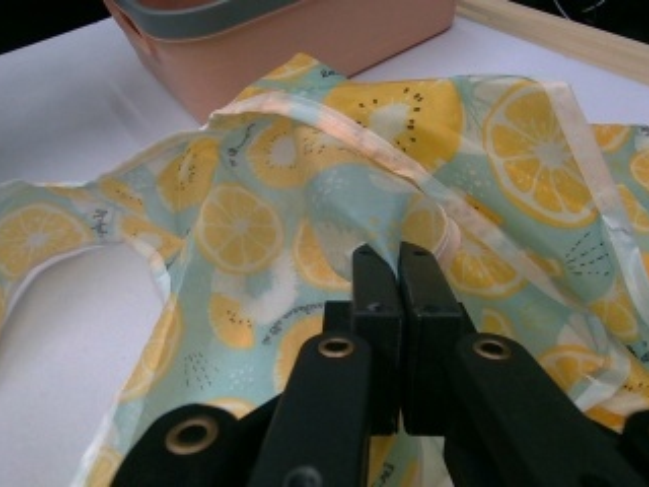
The camera's distance to point 17,210 comes out to 23.5 cm.
The distance from the camera to point 404,122 is 16.1 cm.
Between point 114,276 and point 503,33, the object deeper in the scene is point 503,33.
Along the depth axis, point 483,183 lies beyond point 345,370 by 9.5 cm.
Looking through the camera, point 390,151 is about 14.6 cm away.
